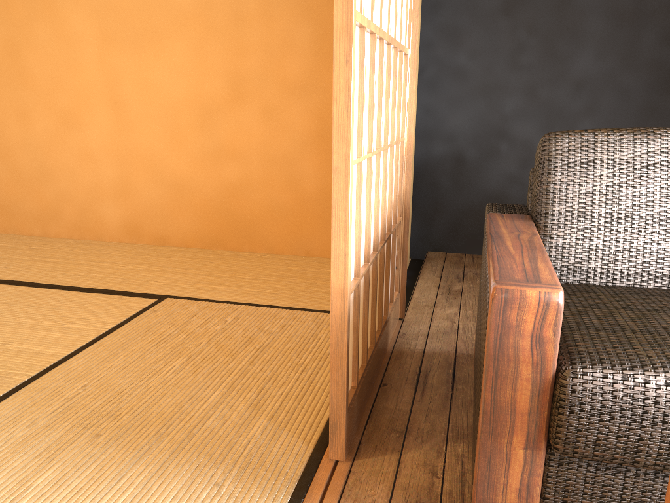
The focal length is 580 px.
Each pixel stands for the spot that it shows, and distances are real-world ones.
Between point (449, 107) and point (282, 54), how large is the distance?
0.93 meters

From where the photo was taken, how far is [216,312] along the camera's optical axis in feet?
7.75

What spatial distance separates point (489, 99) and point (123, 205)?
84.7 inches

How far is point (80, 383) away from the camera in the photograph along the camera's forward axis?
1.76 meters

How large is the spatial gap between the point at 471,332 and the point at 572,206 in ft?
2.58

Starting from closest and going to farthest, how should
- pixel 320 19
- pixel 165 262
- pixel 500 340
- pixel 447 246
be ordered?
pixel 500 340
pixel 320 19
pixel 165 262
pixel 447 246

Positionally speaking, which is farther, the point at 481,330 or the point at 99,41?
the point at 99,41

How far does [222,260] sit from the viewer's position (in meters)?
3.11

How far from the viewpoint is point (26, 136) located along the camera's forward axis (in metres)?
3.44

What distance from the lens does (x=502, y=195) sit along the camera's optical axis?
3178 millimetres

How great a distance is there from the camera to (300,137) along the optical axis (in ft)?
10.0

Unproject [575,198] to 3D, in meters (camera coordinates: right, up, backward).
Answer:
(0.63, 0.17, -1.52)

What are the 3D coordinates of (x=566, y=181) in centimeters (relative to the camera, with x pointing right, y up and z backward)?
(61, 22, -154)

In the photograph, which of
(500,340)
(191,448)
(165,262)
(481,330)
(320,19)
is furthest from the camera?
(165,262)

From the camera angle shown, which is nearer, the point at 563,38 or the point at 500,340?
the point at 500,340

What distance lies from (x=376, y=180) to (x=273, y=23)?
5.54 ft

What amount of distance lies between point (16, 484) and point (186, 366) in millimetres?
649

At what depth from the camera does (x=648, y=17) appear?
280 centimetres

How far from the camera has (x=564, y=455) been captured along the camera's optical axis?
1.03 m

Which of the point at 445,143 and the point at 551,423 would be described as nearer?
the point at 551,423

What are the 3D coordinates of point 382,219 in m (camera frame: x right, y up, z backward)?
(0.15, 0.14, -1.78)

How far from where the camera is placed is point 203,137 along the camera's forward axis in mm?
3177

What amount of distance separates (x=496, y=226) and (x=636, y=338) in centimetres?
48
